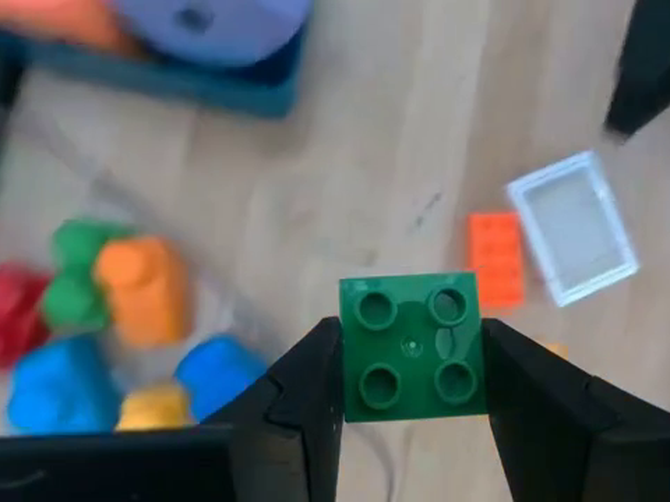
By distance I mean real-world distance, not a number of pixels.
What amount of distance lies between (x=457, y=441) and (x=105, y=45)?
31.5cm

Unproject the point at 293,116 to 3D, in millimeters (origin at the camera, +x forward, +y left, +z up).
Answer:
(308, 27, 91)

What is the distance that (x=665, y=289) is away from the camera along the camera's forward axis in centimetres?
30.9

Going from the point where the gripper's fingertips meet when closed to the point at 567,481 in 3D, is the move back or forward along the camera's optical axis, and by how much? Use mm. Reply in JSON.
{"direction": "back", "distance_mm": 46}

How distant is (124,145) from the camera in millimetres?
301

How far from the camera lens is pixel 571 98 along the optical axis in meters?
0.317

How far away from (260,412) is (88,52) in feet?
0.867

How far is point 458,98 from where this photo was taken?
31.4cm

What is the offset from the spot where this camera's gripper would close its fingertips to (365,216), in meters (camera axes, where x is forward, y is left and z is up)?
(0.197, -0.002, 0.043)

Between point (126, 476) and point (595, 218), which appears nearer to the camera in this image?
point (126, 476)

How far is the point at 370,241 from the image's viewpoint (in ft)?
0.998

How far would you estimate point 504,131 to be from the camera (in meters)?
0.313

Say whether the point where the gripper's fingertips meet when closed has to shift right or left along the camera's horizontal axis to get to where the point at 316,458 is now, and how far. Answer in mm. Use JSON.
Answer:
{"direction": "left", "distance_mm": 22}

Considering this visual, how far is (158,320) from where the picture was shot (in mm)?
266

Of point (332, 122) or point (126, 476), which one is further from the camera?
point (332, 122)

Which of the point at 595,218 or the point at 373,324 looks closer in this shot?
the point at 373,324

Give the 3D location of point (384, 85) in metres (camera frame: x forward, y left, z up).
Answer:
(0.312, -0.035, 0.115)

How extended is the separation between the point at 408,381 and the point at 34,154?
11.88 inches

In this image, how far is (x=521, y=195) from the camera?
29.2 centimetres

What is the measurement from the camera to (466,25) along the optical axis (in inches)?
12.50

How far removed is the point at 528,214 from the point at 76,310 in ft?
0.912

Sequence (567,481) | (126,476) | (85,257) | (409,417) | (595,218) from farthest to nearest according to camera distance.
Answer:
(595,218) → (85,257) → (409,417) → (567,481) → (126,476)

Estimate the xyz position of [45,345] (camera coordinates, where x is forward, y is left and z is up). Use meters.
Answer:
(0.277, 0.169, -0.055)

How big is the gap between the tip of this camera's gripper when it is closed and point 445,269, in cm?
20.5

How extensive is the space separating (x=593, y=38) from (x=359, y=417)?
35.1cm

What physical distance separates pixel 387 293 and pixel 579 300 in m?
0.267

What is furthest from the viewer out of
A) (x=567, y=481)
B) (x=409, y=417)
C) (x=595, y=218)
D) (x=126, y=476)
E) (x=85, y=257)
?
(x=595, y=218)
